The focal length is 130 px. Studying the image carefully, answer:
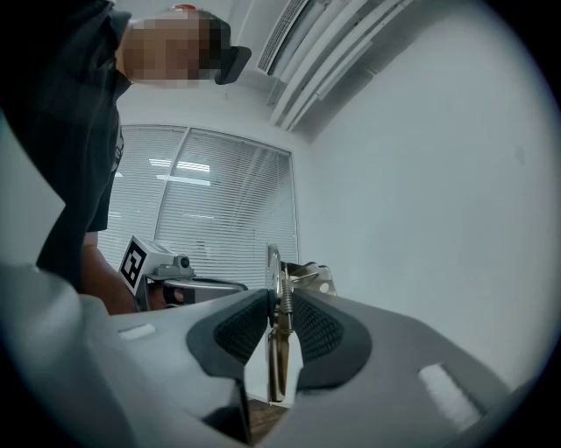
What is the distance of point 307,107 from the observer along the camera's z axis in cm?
106.1

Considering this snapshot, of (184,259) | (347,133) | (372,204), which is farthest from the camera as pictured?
(347,133)

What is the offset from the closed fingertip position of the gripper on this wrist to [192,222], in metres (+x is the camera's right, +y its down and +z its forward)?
(-0.571, -0.050, 0.662)

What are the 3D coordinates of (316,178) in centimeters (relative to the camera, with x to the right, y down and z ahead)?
(36.7, -45.8, 133.2)

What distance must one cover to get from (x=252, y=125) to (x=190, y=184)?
0.85 metres

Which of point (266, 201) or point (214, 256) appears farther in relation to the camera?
point (266, 201)

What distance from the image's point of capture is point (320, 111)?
1.27 metres

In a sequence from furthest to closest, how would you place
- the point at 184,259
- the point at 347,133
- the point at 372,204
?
the point at 347,133 → the point at 372,204 → the point at 184,259

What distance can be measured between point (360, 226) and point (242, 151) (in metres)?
1.12

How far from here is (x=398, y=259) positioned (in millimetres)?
600

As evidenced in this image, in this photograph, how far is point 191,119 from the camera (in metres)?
0.88

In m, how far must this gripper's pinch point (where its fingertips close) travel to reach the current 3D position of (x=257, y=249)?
0.85

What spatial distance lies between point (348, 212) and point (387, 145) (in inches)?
21.72

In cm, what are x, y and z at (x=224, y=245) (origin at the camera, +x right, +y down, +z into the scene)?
(-37.4, 15.4, 83.5)

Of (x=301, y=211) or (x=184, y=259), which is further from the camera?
(x=301, y=211)

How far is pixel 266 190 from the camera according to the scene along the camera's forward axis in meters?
1.06

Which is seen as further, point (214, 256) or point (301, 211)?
point (301, 211)

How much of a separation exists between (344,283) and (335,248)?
289 millimetres

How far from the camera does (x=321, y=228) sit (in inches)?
47.50

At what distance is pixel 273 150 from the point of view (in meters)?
1.19

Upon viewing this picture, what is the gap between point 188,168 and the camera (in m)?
0.81

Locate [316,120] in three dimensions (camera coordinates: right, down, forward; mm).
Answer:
(425, -1249, 1354)

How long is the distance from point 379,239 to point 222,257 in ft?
3.35

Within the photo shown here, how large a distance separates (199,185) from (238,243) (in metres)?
0.50

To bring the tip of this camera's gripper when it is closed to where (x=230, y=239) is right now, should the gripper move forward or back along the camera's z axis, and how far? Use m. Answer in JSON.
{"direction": "forward", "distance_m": 0.752}

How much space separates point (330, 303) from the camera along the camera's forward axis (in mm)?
68

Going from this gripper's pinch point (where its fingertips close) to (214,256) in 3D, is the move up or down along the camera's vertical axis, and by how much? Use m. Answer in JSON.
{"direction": "down", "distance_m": 0.171}
